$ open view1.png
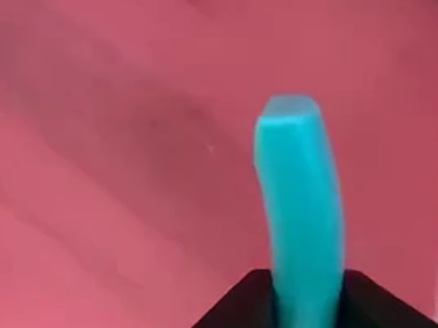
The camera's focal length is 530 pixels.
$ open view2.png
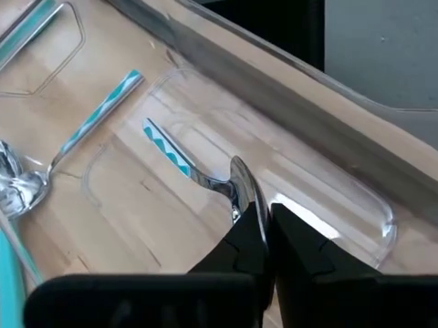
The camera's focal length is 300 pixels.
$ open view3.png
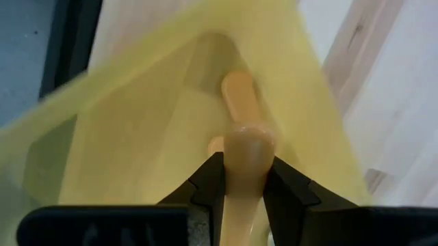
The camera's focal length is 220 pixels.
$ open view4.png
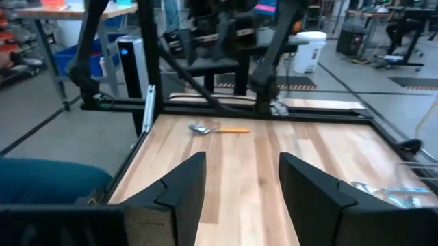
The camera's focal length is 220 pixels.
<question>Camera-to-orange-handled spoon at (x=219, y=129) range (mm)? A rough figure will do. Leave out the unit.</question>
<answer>712</answer>
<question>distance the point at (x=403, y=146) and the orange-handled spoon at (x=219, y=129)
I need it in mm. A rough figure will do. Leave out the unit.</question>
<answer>534</answer>
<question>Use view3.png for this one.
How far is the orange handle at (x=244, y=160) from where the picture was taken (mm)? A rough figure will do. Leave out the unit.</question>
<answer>83</answer>
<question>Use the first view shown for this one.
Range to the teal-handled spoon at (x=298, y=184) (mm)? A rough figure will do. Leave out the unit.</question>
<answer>96</answer>
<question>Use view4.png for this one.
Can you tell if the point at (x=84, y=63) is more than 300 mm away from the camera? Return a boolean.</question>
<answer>True</answer>
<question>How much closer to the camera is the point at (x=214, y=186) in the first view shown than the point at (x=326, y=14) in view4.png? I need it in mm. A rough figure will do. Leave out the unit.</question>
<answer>5068</answer>
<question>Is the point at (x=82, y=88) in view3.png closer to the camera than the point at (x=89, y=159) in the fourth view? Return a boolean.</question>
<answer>True</answer>
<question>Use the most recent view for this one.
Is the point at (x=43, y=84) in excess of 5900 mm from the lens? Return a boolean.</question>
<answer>False</answer>
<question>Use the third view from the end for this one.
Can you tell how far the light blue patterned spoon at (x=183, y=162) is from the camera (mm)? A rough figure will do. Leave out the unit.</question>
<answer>240</answer>
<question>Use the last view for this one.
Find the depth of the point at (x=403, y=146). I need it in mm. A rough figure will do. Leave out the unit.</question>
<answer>619</answer>
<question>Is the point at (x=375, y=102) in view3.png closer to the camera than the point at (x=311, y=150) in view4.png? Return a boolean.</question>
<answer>True</answer>
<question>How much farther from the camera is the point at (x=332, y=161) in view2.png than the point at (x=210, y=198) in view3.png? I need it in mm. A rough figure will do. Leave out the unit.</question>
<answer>139</answer>
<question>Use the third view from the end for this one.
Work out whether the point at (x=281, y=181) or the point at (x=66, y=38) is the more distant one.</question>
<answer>point at (x=66, y=38)</answer>
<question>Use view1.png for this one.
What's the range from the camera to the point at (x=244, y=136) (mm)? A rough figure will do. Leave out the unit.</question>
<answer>132</answer>
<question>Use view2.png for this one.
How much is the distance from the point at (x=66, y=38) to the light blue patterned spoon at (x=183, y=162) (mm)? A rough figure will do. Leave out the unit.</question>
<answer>219</answer>
